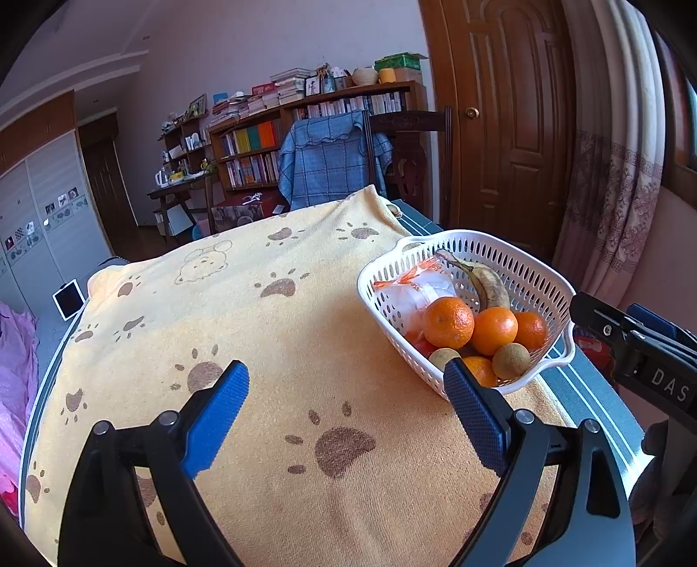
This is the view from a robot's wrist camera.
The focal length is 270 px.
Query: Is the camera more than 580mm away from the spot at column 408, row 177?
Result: yes
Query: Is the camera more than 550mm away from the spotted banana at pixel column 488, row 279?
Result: no
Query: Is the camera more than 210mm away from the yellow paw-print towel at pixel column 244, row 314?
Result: yes
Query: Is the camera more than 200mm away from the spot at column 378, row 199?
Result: yes
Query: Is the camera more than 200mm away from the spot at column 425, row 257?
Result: yes
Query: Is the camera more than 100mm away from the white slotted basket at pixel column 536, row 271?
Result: yes
